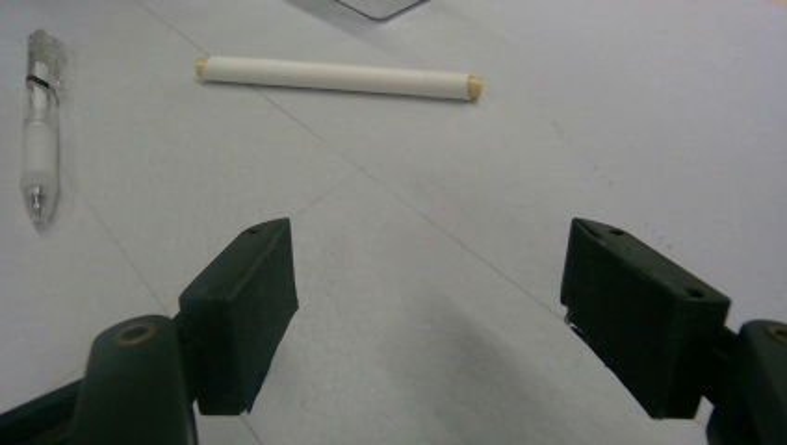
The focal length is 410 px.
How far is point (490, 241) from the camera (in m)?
0.155
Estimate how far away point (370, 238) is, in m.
0.156
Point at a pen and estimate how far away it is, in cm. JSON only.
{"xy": [45, 47], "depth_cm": 22.2}
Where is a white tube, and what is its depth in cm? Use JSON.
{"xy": [260, 71], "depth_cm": 20.4}
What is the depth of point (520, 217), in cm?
16.2
